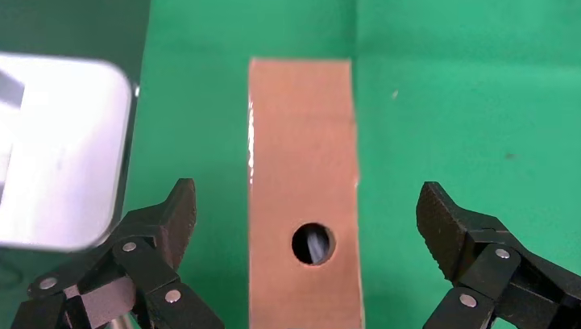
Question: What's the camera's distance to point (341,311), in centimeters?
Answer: 14.8 cm

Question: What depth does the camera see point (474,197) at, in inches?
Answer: 15.2 in

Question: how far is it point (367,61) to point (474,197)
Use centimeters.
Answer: 19.6 cm

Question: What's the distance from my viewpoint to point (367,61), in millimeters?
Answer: 421 mm

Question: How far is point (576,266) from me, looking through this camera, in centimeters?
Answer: 36.6 cm

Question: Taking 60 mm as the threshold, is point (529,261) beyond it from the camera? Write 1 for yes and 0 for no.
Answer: 1

